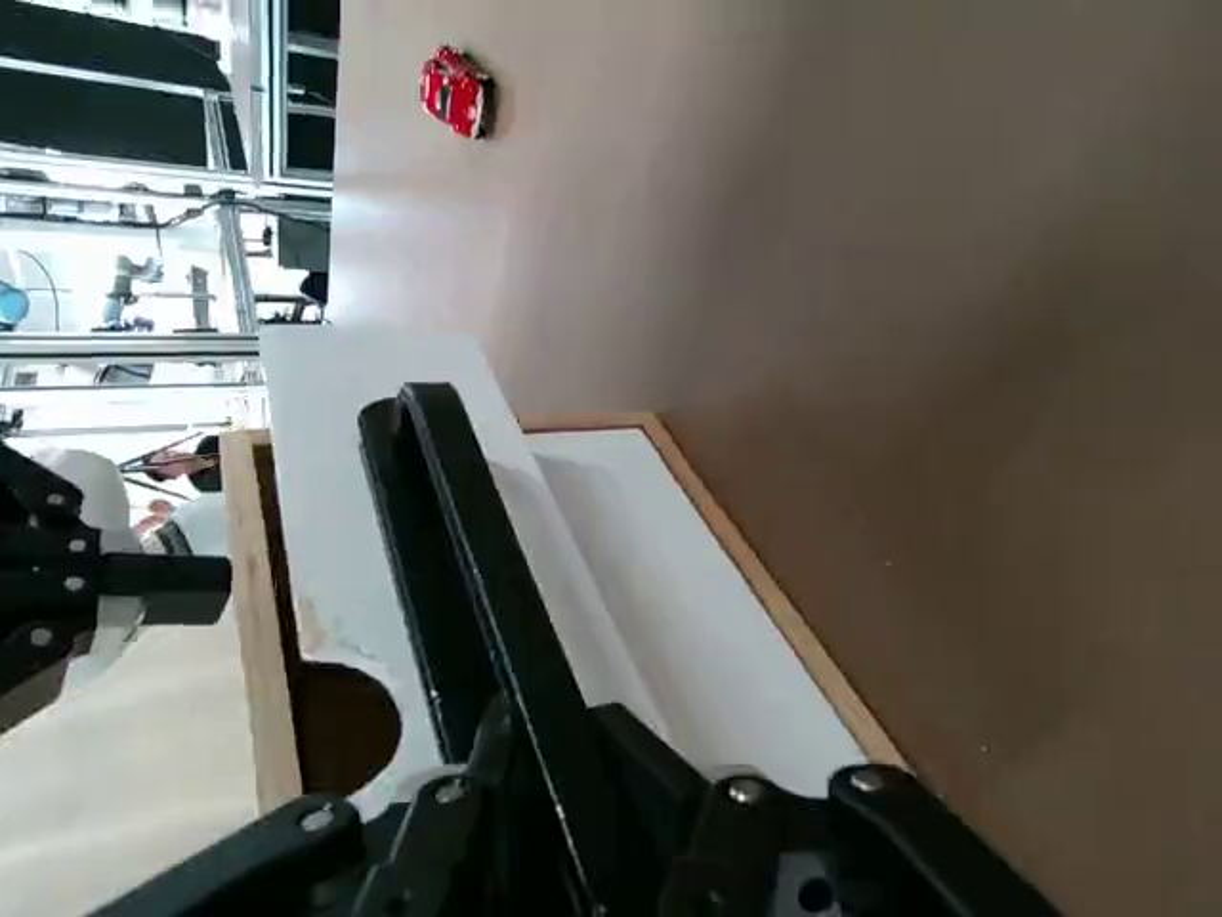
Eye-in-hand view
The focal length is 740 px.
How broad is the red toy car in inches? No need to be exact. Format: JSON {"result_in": 3}
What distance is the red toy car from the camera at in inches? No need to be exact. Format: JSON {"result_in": 23}
